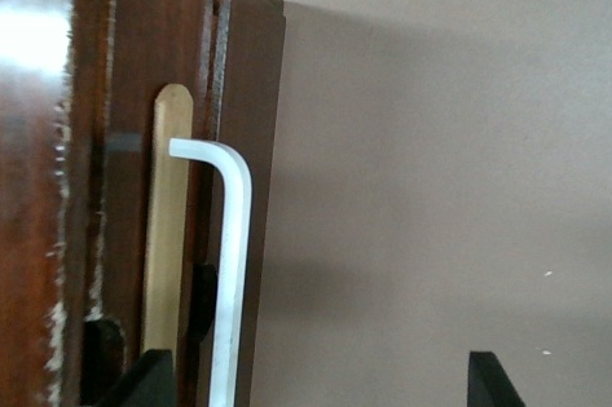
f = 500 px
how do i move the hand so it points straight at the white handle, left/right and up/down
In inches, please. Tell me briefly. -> Move 2 inches left and 3 inches up.
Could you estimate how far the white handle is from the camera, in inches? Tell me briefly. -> Depth: 8 inches.
